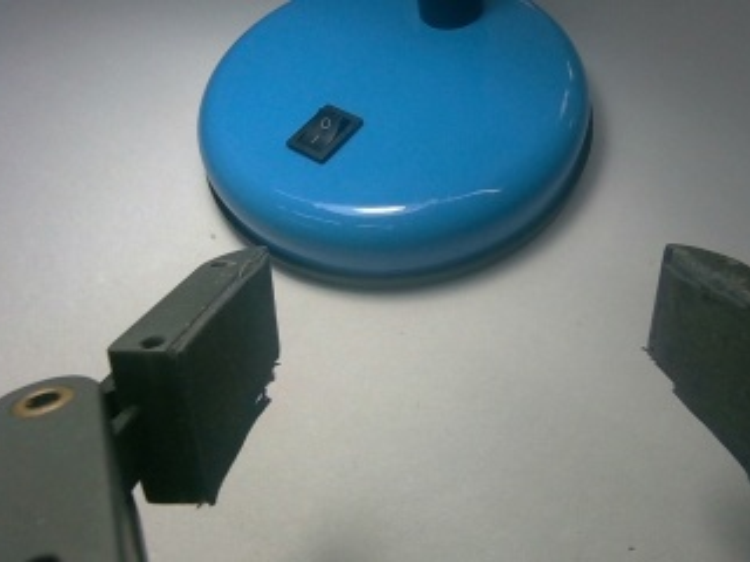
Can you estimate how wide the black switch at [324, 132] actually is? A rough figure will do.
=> 2cm wide.
